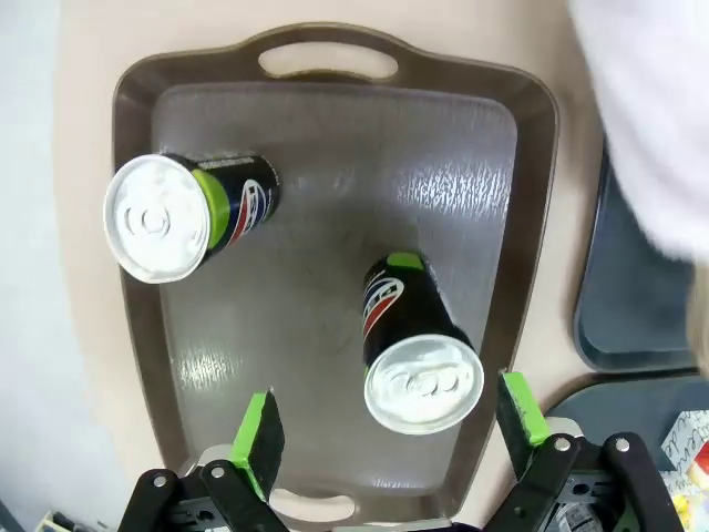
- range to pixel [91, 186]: 26.4 cm
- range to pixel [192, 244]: 15.0 cm
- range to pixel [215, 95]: 23.7 cm
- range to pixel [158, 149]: 25.1 cm
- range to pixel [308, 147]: 24.7 cm
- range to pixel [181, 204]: 14.5 cm
